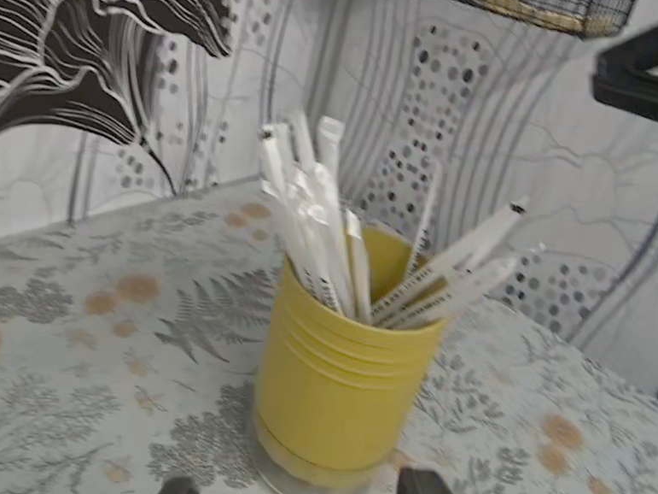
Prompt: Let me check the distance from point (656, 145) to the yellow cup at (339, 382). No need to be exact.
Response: 18 inches.

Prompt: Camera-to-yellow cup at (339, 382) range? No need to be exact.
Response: 14 inches.

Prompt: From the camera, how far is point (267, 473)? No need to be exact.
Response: 17 inches.

